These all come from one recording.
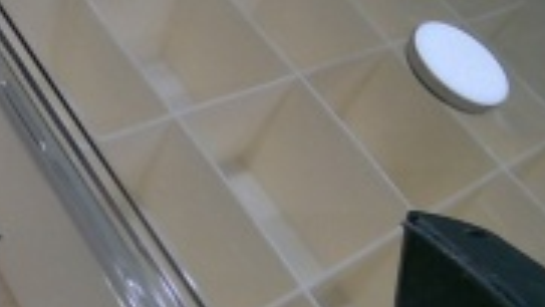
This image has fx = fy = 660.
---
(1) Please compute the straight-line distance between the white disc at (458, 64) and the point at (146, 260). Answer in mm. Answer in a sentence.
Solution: It comes to 142mm.
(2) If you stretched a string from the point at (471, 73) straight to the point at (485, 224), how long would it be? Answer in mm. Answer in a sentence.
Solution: It's about 62mm.
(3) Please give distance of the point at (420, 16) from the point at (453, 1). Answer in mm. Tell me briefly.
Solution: 22mm or so.
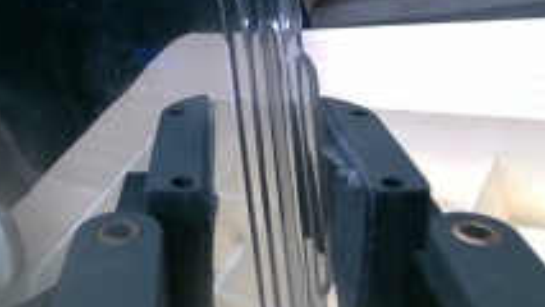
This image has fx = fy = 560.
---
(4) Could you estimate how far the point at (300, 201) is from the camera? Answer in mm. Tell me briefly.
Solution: Estimated at 103mm.
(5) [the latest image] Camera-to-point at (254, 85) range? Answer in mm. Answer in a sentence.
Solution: Its depth is about 101mm.
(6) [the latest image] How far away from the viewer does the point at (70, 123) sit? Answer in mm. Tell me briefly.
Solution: Somewhere near 207mm.
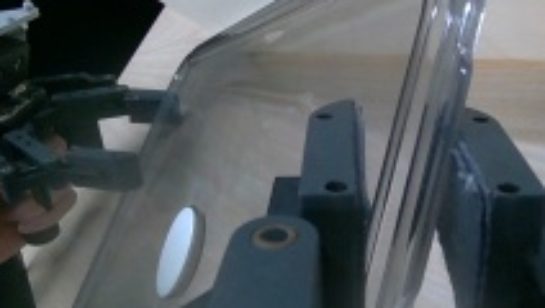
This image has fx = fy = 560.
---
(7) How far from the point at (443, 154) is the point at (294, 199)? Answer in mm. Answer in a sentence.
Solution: It's about 26mm.
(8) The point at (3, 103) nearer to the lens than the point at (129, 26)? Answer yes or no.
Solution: Yes
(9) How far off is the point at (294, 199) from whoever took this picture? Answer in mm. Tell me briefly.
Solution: 84mm or so.
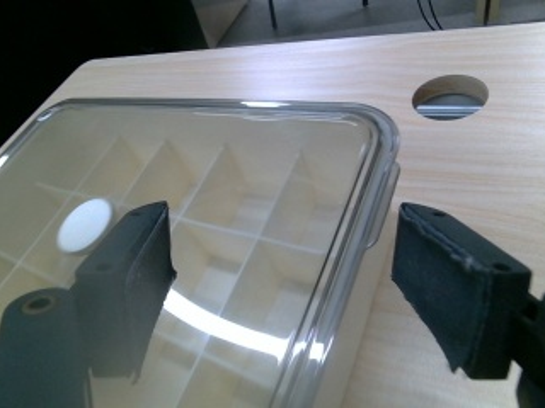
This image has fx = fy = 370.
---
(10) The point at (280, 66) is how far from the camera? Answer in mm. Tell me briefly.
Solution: 376mm or so.
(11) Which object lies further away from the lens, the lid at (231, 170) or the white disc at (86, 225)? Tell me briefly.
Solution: The lid.
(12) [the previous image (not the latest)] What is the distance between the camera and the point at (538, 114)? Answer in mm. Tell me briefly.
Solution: Maybe 162mm.
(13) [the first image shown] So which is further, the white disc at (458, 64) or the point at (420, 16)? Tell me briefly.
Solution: The point at (420, 16), I'd say.
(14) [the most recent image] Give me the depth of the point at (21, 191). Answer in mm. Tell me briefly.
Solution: 291mm, roughly.
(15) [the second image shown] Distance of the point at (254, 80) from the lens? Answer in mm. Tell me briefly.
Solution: Estimated at 101mm.
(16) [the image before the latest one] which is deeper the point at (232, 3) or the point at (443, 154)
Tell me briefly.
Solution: Looks like the point at (232, 3).
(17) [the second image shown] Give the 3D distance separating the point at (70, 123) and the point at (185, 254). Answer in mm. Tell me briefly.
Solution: Estimated: 146mm.
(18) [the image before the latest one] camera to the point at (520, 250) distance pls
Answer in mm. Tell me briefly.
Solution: 72mm, roughly.
